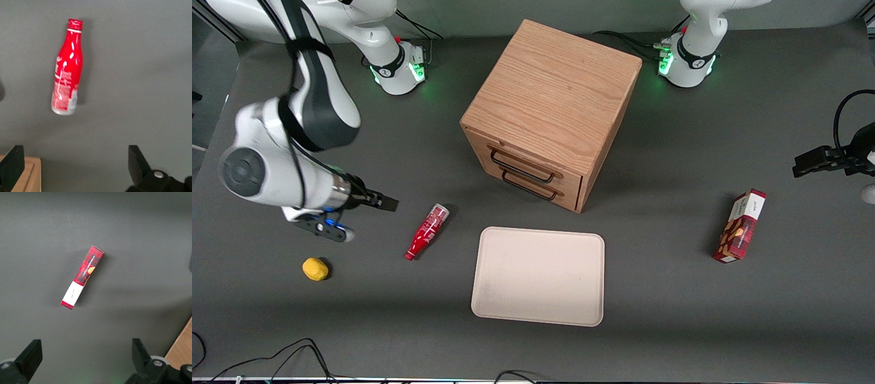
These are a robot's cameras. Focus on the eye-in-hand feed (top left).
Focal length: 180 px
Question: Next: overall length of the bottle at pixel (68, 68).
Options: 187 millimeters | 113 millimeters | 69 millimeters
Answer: 187 millimeters

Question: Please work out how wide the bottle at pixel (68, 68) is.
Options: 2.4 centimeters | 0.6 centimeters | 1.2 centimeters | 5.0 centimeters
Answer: 5.0 centimeters

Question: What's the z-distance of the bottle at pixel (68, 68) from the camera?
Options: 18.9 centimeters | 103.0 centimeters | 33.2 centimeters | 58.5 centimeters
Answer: 33.2 centimeters

